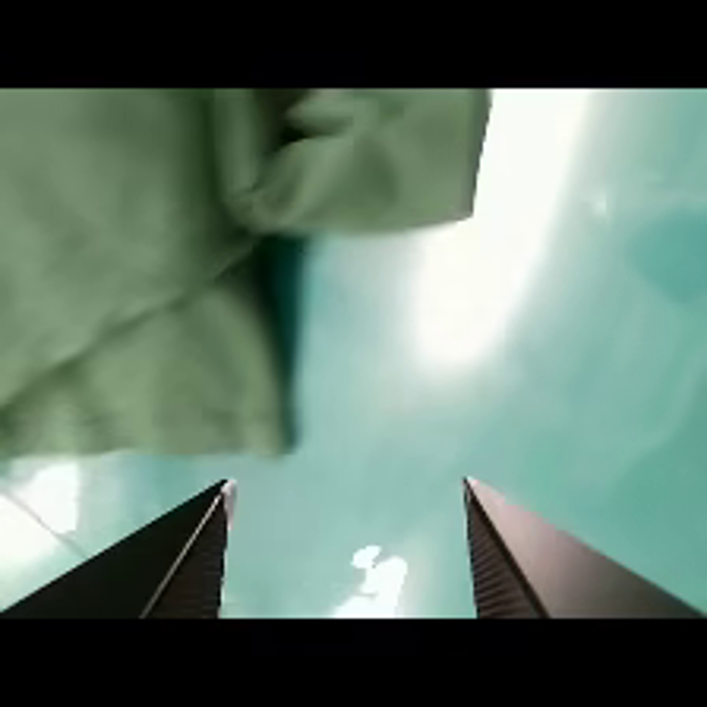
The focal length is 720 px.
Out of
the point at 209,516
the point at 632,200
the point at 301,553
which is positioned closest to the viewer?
the point at 209,516

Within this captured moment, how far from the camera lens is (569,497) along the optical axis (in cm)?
30.3

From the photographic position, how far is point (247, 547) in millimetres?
425

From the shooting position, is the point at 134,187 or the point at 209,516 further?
the point at 134,187

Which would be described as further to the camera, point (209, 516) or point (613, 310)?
point (613, 310)

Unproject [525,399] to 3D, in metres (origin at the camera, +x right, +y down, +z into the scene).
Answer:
(0.091, 0.003, 0.301)

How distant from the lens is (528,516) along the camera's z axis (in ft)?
0.465

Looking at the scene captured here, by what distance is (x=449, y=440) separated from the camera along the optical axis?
0.327m

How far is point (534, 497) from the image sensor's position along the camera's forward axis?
31.2 centimetres

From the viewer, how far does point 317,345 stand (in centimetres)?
35.0

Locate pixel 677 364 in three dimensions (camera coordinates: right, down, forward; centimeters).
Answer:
(13.5, -1.0, 26.5)

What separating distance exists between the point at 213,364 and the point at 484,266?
140 millimetres

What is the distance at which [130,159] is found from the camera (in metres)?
0.278

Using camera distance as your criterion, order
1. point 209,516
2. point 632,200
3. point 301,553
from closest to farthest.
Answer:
point 209,516 < point 632,200 < point 301,553

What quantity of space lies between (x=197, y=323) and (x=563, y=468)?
177mm

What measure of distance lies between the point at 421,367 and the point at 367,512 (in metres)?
0.087

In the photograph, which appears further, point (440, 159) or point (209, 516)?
point (440, 159)

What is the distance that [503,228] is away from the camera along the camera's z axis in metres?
0.286

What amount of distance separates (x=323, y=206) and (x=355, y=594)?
0.210 meters

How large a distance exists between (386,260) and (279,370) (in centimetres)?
8.2

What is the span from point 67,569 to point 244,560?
0.184 metres

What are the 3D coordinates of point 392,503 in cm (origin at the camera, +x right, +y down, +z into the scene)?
(4.2, 5.5, 35.6)

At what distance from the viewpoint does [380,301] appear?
1.063 ft
